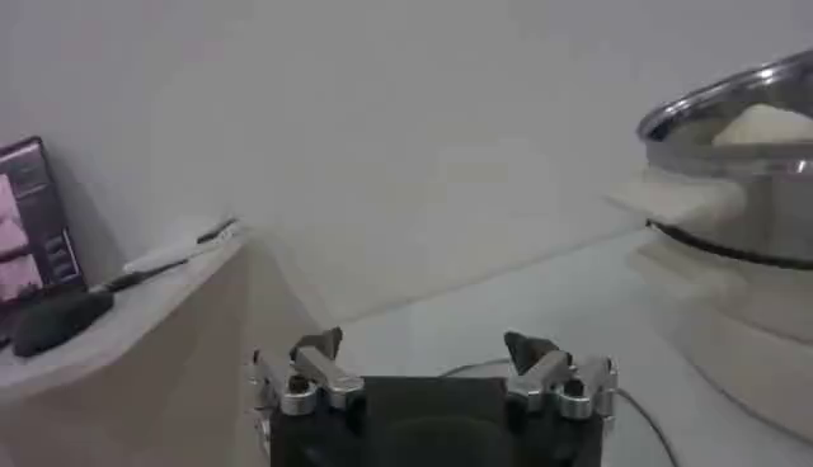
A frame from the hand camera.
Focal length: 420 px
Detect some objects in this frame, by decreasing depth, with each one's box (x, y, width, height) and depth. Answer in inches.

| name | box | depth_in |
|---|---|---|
| tablet with lit screen | [0, 137, 85, 168] | 24.8 |
| black computer mouse | [13, 291, 101, 67] | 16.7 |
| white steamer pot | [611, 52, 202, 388] | 9.7 |

